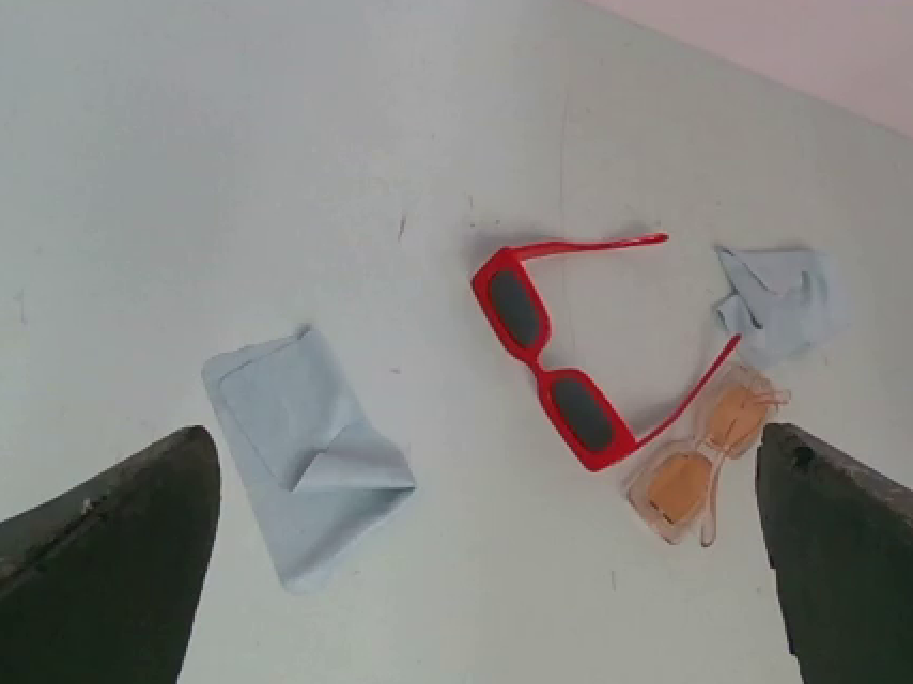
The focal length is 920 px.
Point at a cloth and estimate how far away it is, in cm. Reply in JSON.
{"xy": [323, 471], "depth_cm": 48.7}
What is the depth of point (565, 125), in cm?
67.9
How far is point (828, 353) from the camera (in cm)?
68.7
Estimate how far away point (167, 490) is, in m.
0.125
